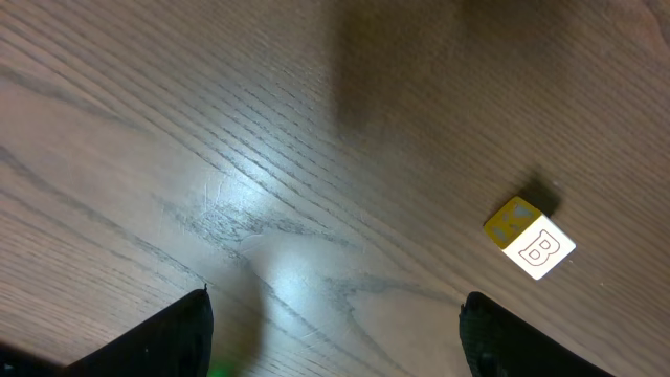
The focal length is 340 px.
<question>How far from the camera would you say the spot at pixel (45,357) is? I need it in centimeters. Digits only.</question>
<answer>25.0</answer>
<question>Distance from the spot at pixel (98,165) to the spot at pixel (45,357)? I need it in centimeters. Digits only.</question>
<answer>16.4</answer>
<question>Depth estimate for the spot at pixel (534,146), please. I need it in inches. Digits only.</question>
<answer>7.8</answer>
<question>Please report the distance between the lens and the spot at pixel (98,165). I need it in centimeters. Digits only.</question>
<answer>20.3</answer>
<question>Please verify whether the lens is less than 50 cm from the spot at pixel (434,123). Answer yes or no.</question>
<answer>Yes.</answer>
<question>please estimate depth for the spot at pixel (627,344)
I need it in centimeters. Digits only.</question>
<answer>24.5</answer>
